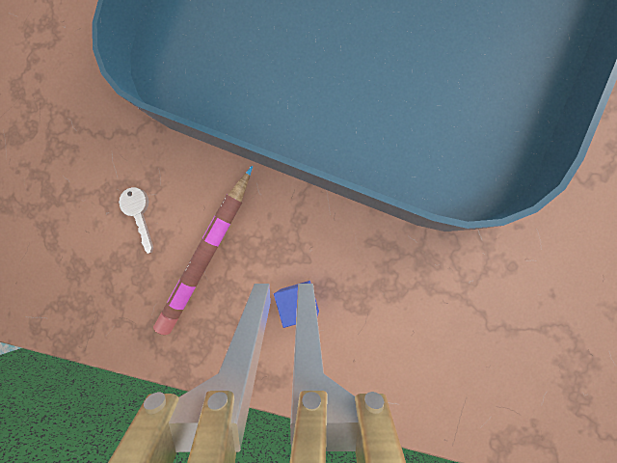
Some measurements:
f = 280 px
The key at (x=137, y=210), left or right of the fingertips, and how much? No need to be exact.
=> left 5 inches
What is the two-direction offset between the gripper axis and the surface at (x=457, y=154)? No need to be exact.
=> right 4 inches; up 2 inches
How far across, left or right, is the surface at (x=599, y=29) from the jaws? No need to be exact.
=> right 8 inches
Do I correct left or right to get aligned with the marker at (x=201, y=257)?
=> left
Check whether the block at (x=288, y=304) sits less than 4 inches away from the jaw tips.
=> yep
For the TCP to reach the surface at (x=479, y=410), what translation is needed in the TCP frame? No need to be exact.
=> right 5 inches; down 4 inches; forward 1 inch
What forward distance along the tool axis separates the fingertips from the marker at (x=201, y=257)? No need to be exact.
=> 3 inches
